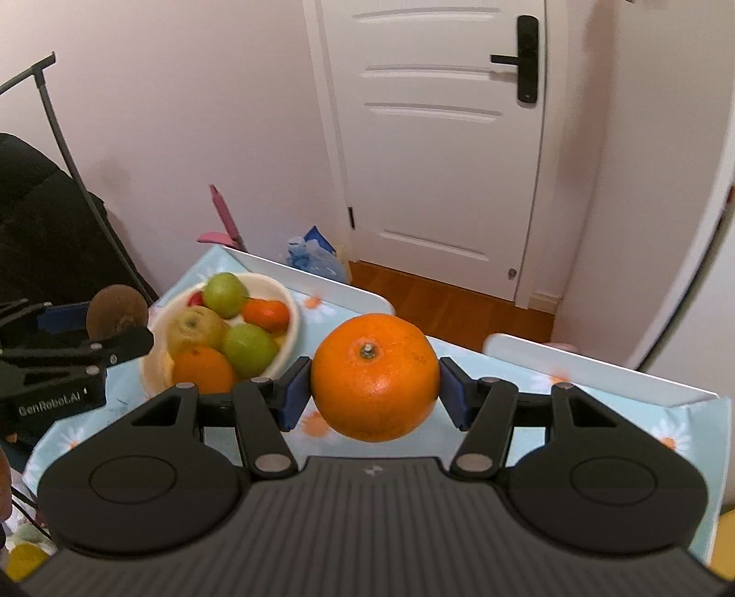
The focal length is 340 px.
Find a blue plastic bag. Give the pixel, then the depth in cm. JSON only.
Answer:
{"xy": [315, 256], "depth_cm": 105.2}

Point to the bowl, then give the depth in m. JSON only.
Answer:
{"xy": [293, 317], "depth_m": 0.354}

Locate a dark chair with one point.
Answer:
(46,229)

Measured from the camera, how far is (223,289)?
37.7 cm

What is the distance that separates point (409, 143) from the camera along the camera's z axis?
1162mm

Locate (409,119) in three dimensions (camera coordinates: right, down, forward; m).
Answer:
(0.131, -0.568, 1.099)

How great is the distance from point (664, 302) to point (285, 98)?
47.32 inches

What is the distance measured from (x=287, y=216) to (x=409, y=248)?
0.547 meters

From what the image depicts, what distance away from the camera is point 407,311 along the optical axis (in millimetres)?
1429

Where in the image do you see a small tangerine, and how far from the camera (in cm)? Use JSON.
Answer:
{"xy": [266, 312], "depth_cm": 34.2}

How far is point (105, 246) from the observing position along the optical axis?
528 millimetres

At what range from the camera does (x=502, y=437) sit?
0.210ft

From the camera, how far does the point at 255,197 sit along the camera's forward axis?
108.7 cm

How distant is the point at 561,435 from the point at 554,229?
120.8 centimetres

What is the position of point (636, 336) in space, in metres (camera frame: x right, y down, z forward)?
(0.319, 0.066, 0.319)

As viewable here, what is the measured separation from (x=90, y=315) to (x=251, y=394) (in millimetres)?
153

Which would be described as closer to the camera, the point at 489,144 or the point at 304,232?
the point at 489,144

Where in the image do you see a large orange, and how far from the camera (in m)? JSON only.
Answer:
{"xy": [374, 375], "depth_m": 0.113}

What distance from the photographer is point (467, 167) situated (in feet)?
3.654

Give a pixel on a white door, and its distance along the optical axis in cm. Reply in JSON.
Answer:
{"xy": [441, 137], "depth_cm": 108.9}

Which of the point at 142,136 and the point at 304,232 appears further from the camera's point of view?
the point at 304,232

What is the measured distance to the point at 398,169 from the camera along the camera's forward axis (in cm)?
126.0

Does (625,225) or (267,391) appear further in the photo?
(625,225)
